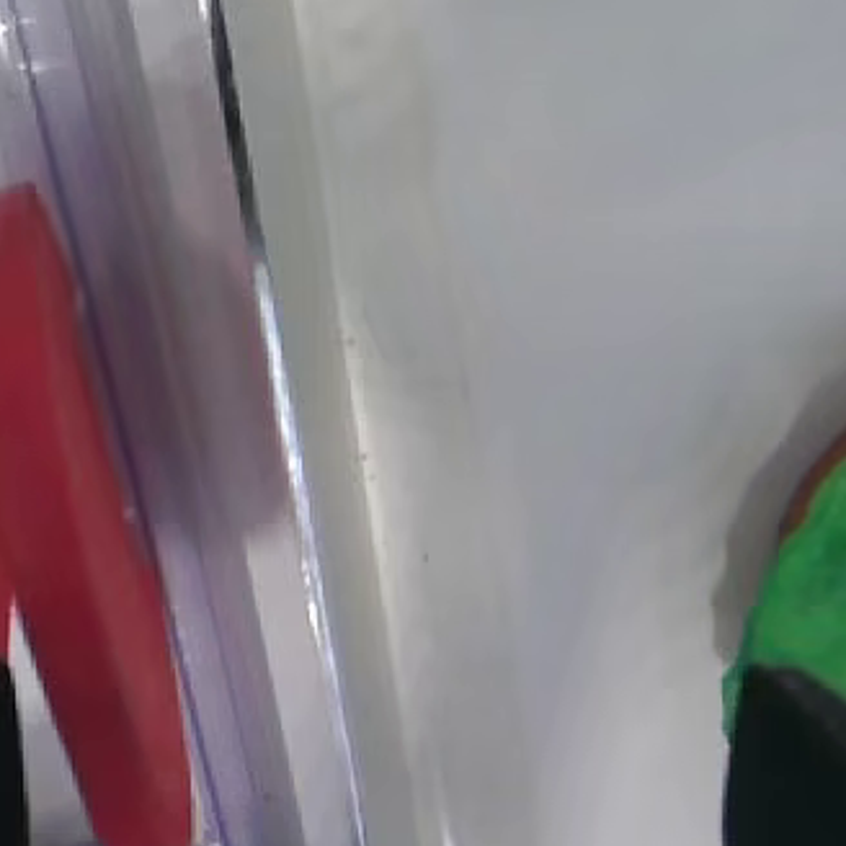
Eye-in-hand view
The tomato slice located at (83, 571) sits 31 mm from the gripper's fingertips.
